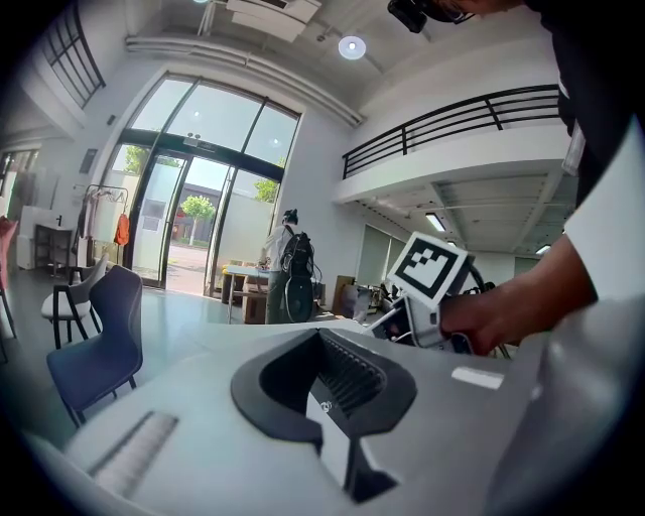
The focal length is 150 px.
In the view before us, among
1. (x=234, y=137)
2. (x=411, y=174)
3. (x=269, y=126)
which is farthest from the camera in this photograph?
(x=269, y=126)

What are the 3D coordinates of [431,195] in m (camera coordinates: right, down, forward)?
(2.126, -1.133, 2.376)

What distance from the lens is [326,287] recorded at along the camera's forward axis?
3.487 meters

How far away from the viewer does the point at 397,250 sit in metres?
4.995

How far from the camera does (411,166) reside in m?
1.904

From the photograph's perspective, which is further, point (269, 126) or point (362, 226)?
point (362, 226)

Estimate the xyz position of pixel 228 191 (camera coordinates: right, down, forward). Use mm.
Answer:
(-1679, -1166, 2452)

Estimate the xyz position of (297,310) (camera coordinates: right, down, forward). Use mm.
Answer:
(-225, 593, 1539)

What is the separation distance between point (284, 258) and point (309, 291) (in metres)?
0.442

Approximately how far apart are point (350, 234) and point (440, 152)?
8.501 ft

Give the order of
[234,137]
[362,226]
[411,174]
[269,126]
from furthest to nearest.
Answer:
[362,226]
[269,126]
[234,137]
[411,174]

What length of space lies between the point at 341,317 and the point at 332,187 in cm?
296.9

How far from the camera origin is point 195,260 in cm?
226.1

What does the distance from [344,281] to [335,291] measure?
348 millimetres

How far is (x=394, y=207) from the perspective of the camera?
3499 mm

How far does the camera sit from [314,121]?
3049 millimetres

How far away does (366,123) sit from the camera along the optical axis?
311.9cm

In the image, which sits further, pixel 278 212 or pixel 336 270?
pixel 336 270

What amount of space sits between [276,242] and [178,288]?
222.1 cm

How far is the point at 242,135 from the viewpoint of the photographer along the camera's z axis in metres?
2.424

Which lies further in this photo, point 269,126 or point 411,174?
point 269,126

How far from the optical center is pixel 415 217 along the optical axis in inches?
145.51

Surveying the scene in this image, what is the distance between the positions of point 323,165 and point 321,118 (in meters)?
1.439
